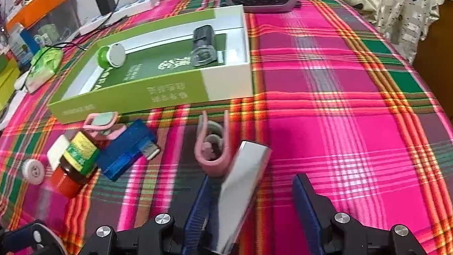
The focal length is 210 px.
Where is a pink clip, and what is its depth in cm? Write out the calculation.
Pixel: (209, 131)
Edges: (195, 144), (230, 143)
Apparent span = sqrt((230 - 195)**2 + (144 - 143)**2) = 35 px
Real span ~ 2.2 cm
Depth = focal length * real span / apparent span = 210 * 2.2 / 35 = 13.2 cm
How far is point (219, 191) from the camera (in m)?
0.118
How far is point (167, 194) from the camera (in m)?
0.126
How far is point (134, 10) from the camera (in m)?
0.399
